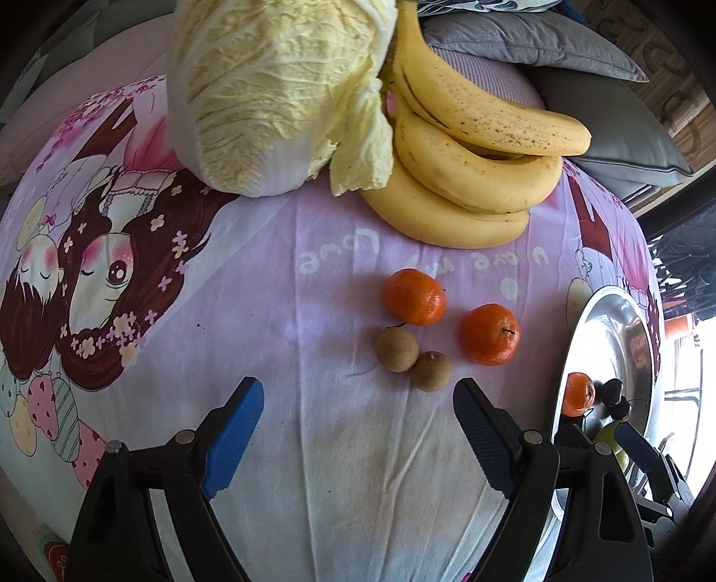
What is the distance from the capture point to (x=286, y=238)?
0.616ft

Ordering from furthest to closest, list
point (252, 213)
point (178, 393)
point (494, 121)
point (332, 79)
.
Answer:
point (252, 213) > point (178, 393) > point (494, 121) > point (332, 79)

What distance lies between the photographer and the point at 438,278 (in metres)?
0.206

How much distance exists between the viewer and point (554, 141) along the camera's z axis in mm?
137

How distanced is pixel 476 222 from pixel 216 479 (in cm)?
22.1

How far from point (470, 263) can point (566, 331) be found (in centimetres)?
12.6

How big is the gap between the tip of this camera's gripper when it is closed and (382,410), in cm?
6.0

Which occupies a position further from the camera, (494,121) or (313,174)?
(313,174)

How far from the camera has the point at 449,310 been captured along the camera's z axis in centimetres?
19.8

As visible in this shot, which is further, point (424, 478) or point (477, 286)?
point (477, 286)

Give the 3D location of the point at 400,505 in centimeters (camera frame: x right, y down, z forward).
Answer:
(3.1, 14.1, 15.8)

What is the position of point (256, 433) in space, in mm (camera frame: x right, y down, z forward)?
(-66, 82, 157)

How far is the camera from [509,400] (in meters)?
0.189

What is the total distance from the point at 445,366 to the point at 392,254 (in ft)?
0.294

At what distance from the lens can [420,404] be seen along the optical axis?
0.591 feet

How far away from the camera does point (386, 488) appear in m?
0.161

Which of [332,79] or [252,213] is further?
[252,213]

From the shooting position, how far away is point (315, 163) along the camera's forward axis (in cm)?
15.3

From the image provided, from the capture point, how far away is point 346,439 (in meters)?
0.167

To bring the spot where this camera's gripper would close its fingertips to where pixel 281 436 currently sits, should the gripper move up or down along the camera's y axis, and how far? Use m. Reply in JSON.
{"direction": "down", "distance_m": 0.049}

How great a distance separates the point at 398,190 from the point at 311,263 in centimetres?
7.8

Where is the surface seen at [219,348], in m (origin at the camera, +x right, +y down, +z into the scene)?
(-0.092, 0.027, 0.165)

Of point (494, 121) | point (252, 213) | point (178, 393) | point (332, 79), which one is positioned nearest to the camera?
point (332, 79)

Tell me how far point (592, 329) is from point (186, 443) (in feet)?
1.149

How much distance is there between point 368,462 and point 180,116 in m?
0.237

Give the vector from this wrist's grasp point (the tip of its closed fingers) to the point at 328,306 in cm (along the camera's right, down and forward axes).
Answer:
(-1.9, -3.6, 5.2)

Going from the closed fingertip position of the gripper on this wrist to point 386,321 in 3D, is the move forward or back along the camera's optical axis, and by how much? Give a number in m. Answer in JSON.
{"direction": "forward", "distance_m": 0.057}
